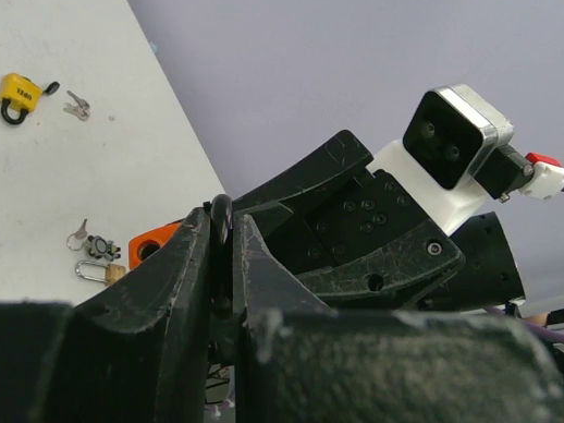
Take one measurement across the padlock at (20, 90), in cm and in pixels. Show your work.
Actual span ≈ 5.3 cm
Opposite edges: (6, 75), (35, 106)
Span in the image = sqrt((35 - 6)^2 + (106 - 75)^2) = 42 px
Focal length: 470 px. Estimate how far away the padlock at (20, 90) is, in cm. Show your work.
Distance = focal length * actual span / span in the image = 470 * 5.3 / 42 = 59.3 cm
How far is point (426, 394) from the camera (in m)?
0.030
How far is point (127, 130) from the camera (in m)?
0.779
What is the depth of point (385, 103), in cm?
78.2
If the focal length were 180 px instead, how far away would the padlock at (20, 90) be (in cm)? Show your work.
Distance = focal length * actual span / span in the image = 180 * 5.3 / 42 = 22.7 cm
